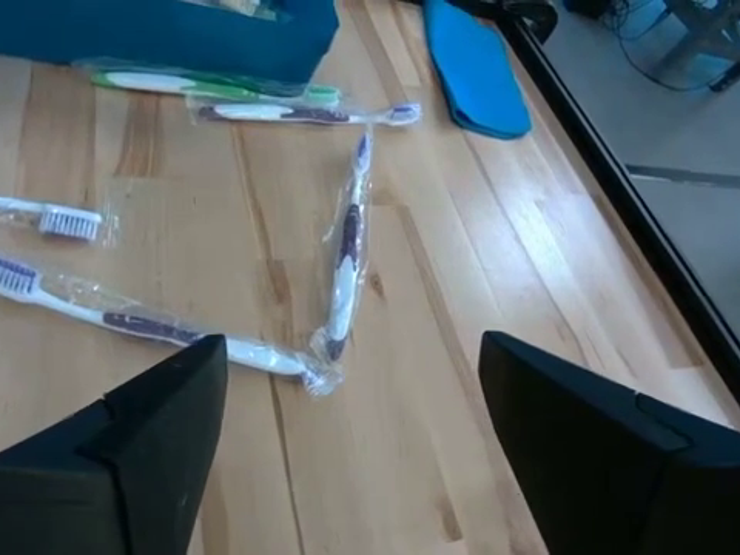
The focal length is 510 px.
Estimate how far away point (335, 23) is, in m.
0.363
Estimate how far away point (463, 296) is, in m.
0.351
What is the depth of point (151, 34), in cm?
33.7
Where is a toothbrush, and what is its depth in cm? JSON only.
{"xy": [401, 116], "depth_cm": 42.2}
